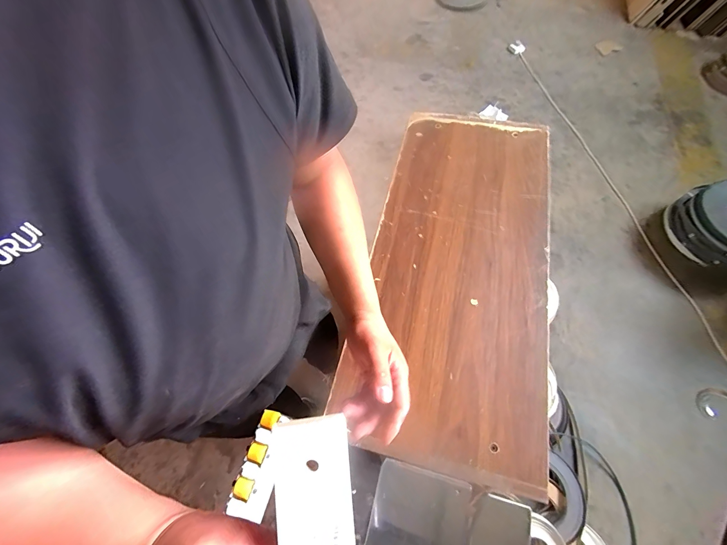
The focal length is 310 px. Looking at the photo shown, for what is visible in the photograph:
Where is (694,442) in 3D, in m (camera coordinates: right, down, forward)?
(1.356, 0.698, 1.275)

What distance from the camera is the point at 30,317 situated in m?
0.166

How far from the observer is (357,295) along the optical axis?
0.426 meters

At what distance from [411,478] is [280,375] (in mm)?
266

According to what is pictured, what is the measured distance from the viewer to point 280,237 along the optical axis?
0.932 feet

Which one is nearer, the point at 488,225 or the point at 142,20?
the point at 142,20

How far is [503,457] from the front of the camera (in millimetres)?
471

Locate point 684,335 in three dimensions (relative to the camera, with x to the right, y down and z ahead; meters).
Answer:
(1.346, 0.263, 1.304)

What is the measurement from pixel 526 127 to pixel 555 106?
5.916ft

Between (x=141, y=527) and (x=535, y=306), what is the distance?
618 mm

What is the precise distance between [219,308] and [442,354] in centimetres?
40.0

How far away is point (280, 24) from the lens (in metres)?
0.228

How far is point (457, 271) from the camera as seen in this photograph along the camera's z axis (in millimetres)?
620

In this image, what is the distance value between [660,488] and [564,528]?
0.552 meters

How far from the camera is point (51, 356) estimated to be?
0.180m

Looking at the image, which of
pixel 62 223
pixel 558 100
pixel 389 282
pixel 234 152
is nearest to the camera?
pixel 62 223

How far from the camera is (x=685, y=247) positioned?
146.1 centimetres

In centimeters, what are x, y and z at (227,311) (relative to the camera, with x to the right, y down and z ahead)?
(-11.7, 3.3, 26.7)

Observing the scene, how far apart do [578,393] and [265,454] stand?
53.46 inches

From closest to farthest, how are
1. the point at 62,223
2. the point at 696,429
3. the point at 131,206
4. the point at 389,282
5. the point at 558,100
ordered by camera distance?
the point at 62,223, the point at 131,206, the point at 389,282, the point at 696,429, the point at 558,100

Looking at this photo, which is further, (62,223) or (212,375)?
(212,375)

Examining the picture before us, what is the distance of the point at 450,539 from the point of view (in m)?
0.448

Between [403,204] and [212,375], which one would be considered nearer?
[212,375]
